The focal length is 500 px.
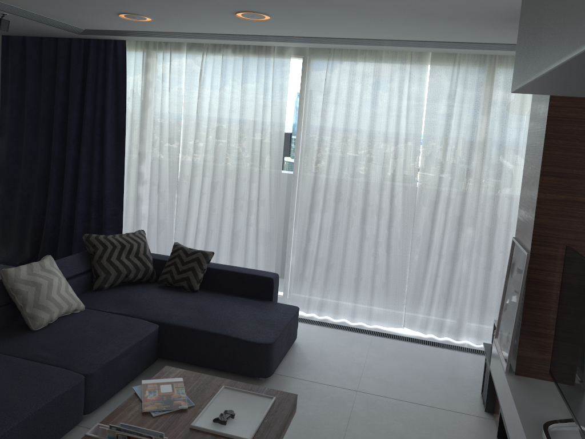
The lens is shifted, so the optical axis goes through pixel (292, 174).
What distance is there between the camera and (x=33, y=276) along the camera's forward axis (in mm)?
3448

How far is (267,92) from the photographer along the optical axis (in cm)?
490

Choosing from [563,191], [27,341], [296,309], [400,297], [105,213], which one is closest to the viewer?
[563,191]

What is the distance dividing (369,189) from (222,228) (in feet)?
5.11

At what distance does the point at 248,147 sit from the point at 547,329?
3.13 m

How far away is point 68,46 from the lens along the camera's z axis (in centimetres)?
540

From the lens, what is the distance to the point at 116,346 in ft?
10.7

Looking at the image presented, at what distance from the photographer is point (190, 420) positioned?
2433 millimetres

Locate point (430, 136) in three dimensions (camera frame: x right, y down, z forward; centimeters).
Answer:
(123, -34, 451)

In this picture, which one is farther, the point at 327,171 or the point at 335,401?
the point at 327,171

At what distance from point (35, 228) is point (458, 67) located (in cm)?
475

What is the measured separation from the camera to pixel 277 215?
196 inches

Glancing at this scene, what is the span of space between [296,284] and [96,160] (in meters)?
2.50

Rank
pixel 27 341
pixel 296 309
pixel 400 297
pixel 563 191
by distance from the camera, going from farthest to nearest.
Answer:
pixel 400 297 > pixel 296 309 > pixel 27 341 > pixel 563 191

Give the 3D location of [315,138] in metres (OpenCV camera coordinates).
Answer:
(0.22, -0.35, 4.83)

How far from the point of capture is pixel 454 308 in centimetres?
457

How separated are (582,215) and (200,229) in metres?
3.56

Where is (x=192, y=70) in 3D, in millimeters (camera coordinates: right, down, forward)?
(-1011, -1052, 5116)

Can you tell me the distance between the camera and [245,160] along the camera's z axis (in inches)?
199

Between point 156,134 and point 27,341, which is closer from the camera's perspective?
point 27,341

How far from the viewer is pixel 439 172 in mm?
4459

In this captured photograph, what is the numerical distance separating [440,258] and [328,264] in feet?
3.39

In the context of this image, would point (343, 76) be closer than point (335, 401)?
No
